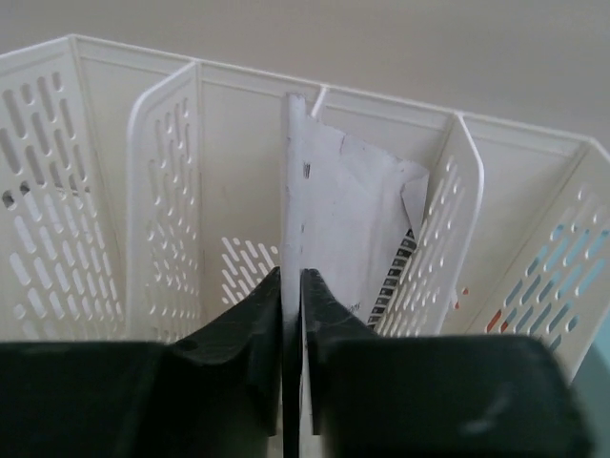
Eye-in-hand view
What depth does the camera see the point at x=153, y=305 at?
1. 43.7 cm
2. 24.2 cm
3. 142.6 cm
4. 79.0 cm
2
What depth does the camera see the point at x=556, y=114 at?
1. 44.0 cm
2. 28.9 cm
1
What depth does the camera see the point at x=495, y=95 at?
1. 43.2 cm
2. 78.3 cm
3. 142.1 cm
1
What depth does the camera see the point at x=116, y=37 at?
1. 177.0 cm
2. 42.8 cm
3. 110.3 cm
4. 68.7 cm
2
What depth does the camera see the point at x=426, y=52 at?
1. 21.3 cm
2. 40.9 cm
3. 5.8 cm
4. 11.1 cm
2
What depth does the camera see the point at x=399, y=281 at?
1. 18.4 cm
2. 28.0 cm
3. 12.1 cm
2
